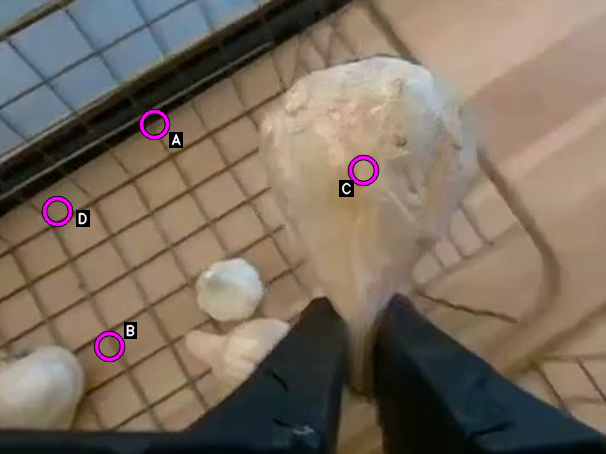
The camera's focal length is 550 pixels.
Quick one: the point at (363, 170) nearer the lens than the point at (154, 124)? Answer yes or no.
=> Yes.
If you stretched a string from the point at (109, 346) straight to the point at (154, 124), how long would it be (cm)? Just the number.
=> 14.1
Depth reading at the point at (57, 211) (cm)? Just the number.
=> 34.7
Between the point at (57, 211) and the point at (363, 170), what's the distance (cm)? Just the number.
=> 30.2
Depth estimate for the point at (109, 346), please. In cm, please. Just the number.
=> 32.8
